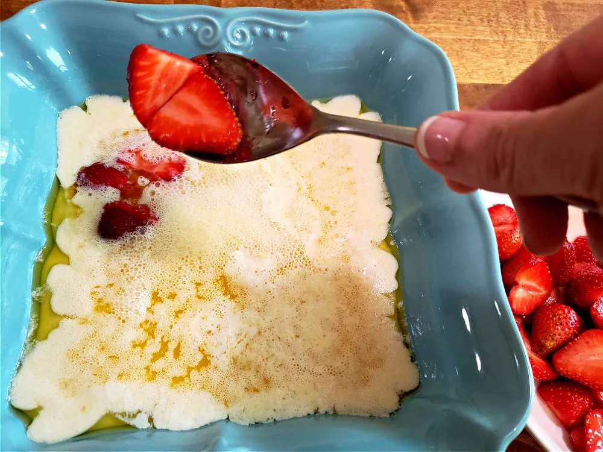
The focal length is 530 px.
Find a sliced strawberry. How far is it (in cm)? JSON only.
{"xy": [197, 120], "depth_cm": 18.9}
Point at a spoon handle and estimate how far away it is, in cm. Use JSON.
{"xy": [406, 140], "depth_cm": 16.4}
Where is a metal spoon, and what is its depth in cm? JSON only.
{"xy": [292, 116], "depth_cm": 19.1}
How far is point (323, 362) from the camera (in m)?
0.21
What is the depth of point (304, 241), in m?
0.23
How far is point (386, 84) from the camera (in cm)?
23.4
